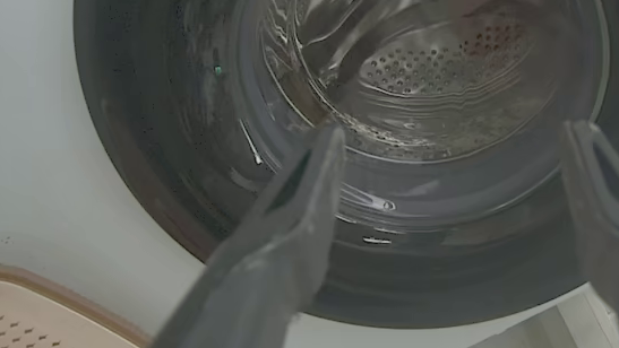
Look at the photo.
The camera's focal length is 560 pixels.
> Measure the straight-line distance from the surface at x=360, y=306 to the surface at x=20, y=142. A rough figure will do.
33 cm
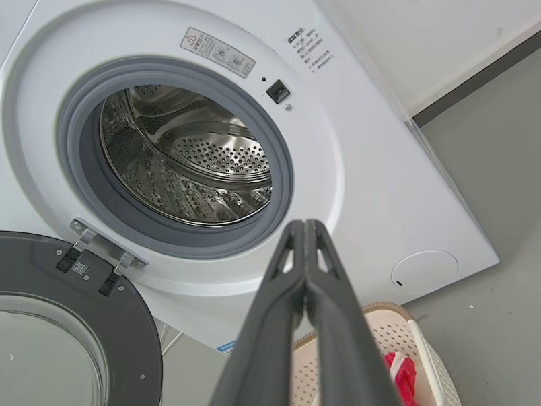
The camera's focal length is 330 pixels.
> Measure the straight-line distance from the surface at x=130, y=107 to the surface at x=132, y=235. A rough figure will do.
39 cm
